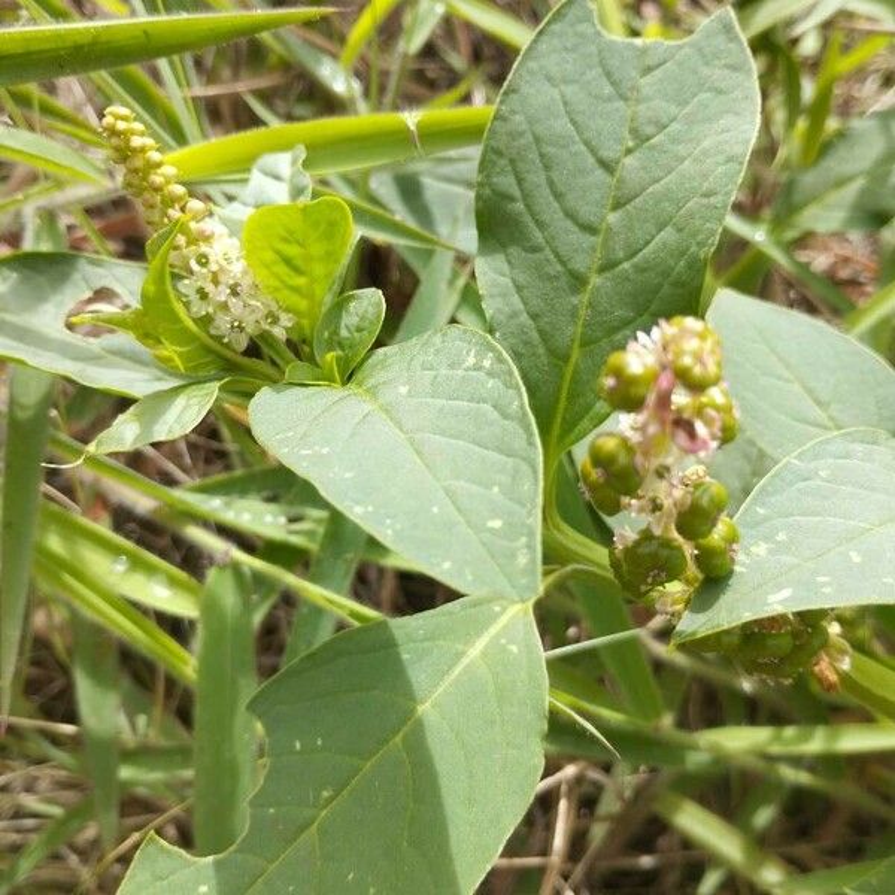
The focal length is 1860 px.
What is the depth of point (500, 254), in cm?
21.2
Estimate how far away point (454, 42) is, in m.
0.350
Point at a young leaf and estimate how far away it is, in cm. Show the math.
Location: (428, 452)
Edge pixels: (276, 387), (539, 536)
Span in the image = sqrt((539 - 276)^2 + (536 - 387)^2) = 302 px
Actual span: about 2.8 cm
Distance = focal length * actual span / span in the image = 1860 * 2.8 / 302 = 17.2 cm
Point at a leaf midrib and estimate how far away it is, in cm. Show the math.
Location: (592, 273)
Edge pixels: (548, 473), (643, 44)
Span in the image = sqrt((643 - 548)^2 + (473 - 44)^2) = 439 px
Actual span: about 5.0 cm
Distance = focal length * actual span / span in the image = 1860 * 5.0 / 439 = 21.2 cm
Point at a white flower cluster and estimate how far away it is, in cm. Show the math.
Location: (194, 243)
Edge pixels: (108, 109), (281, 339)
Span in the image = sqrt((281 - 108)^2 + (339 - 109)^2) = 288 px
Actual span: about 3.1 cm
Distance = focal length * actual span / span in the image = 1860 * 3.1 / 288 = 20.0 cm
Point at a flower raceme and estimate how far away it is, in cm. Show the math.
Location: (688, 495)
Edge pixels: (628, 343), (762, 674)
Span in the image = sqrt((762 - 628)^2 + (674 - 343)^2) = 357 px
Actual span: about 3.5 cm
Distance = focal length * actual span / span in the image = 1860 * 3.5 / 357 = 18.2 cm
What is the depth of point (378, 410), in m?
0.185
